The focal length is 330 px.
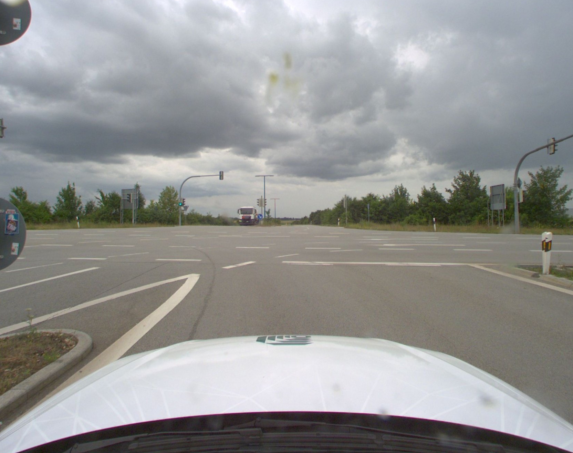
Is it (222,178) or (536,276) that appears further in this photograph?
(222,178)

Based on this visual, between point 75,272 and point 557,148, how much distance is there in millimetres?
26921

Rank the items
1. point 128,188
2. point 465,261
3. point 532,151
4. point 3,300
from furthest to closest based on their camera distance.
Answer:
1. point 128,188
2. point 532,151
3. point 465,261
4. point 3,300

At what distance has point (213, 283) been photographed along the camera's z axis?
715 centimetres

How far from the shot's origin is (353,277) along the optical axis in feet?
25.9

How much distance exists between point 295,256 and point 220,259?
8.30ft

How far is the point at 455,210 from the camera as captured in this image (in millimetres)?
37885

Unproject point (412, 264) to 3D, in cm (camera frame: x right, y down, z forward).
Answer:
(359, 107, 977)

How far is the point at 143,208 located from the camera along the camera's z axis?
143 ft

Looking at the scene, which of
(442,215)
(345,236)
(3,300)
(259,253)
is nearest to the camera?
(3,300)

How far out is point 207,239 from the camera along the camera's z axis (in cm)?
1859

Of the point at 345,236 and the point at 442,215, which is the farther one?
the point at 442,215

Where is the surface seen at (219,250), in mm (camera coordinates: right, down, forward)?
(-2632, 909, 13080)

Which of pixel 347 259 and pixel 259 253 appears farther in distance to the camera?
pixel 259 253

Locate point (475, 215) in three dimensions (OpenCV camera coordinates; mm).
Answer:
(20530, -1236, 36999)

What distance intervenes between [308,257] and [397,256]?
10.2 feet

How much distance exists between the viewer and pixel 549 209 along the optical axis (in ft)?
103

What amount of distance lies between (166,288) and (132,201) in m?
28.7

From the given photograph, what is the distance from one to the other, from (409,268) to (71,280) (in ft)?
27.3

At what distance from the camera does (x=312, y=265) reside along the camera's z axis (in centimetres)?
964

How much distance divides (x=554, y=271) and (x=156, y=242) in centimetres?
1555

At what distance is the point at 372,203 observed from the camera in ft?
144

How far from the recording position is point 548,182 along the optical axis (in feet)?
104
